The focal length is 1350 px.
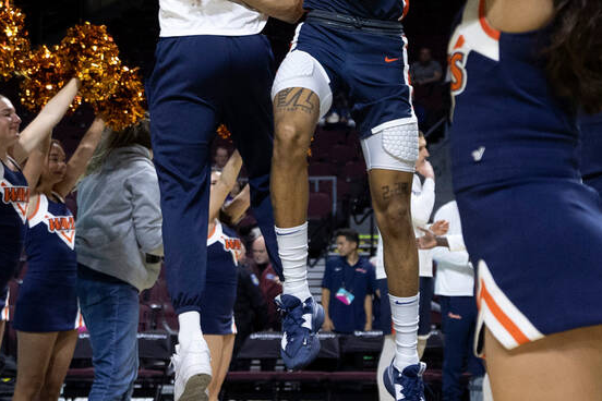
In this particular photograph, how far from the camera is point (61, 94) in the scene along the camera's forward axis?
6.45m

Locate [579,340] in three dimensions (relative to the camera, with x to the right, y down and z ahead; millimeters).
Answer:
(521, 262, 2568)

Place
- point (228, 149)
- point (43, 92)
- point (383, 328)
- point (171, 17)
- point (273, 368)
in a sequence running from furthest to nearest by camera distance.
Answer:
point (228, 149) → point (273, 368) → point (383, 328) → point (43, 92) → point (171, 17)

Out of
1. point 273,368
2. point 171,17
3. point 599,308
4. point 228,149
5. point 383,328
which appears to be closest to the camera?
point 599,308

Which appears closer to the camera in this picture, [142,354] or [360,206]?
[142,354]

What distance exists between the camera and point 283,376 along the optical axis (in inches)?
522

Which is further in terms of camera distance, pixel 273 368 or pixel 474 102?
pixel 273 368

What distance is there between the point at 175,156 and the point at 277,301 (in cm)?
59

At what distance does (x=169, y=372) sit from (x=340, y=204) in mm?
3835

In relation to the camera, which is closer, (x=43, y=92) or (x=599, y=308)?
(x=599, y=308)

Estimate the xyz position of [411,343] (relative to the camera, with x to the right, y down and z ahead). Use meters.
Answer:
(0.36, 0.47, 4.47)

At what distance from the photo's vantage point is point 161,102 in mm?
4516

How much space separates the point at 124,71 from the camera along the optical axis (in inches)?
247

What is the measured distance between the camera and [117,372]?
7891 millimetres

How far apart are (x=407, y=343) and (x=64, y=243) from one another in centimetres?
338

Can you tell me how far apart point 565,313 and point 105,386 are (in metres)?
5.70

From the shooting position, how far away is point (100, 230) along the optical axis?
25.2 feet

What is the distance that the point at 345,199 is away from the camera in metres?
15.6

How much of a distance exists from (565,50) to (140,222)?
529cm

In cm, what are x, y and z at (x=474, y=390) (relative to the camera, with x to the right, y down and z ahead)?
(150, 164, 1182)

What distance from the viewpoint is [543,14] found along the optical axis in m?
2.59

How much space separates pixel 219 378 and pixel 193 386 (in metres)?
4.42

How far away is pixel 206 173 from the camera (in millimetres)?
4568
